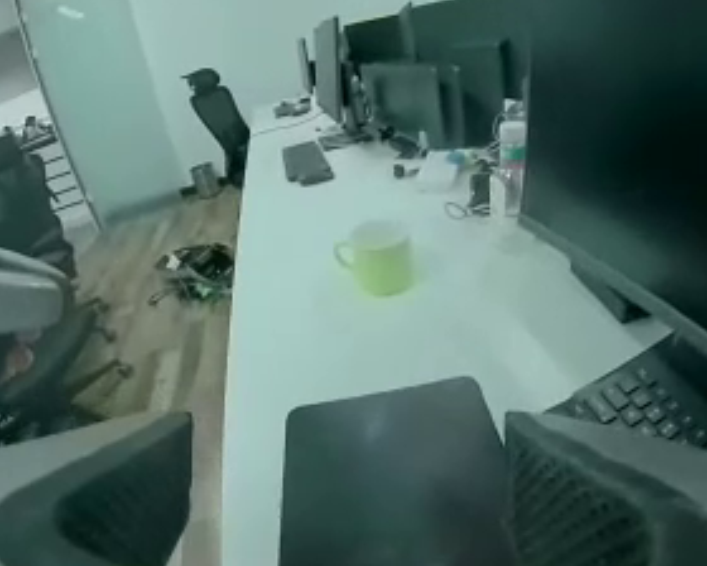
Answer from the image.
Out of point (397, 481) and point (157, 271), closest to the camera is point (397, 481).
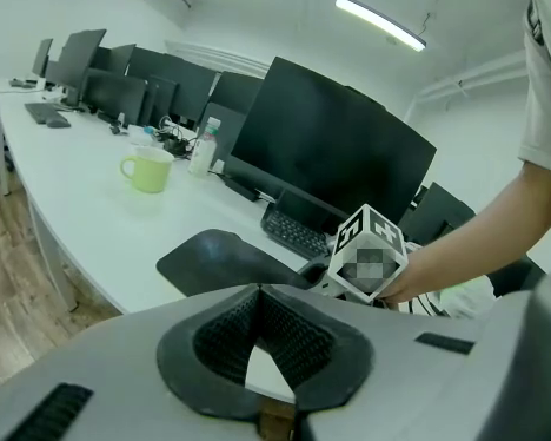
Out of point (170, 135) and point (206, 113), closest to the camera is point (206, 113).
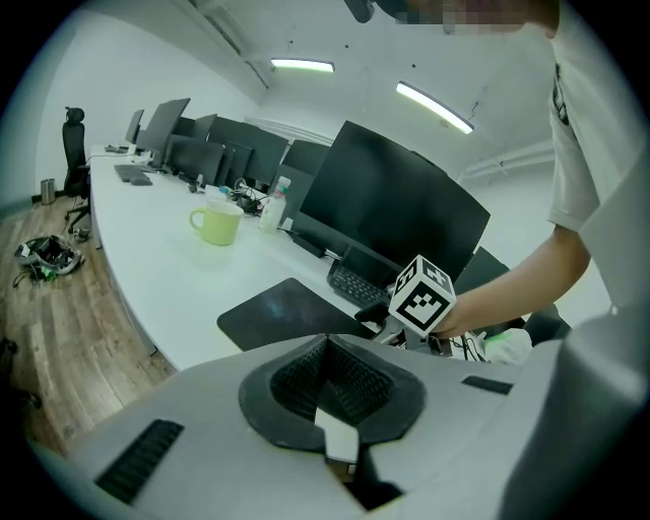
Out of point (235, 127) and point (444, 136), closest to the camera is point (235, 127).
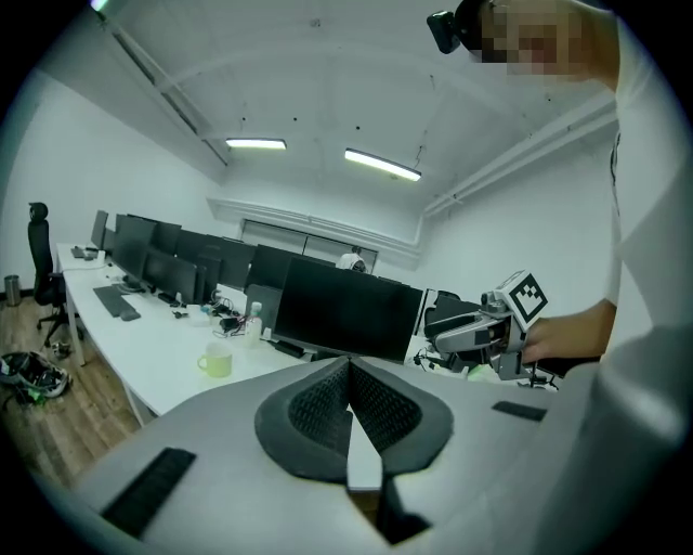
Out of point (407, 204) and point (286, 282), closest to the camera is point (286, 282).
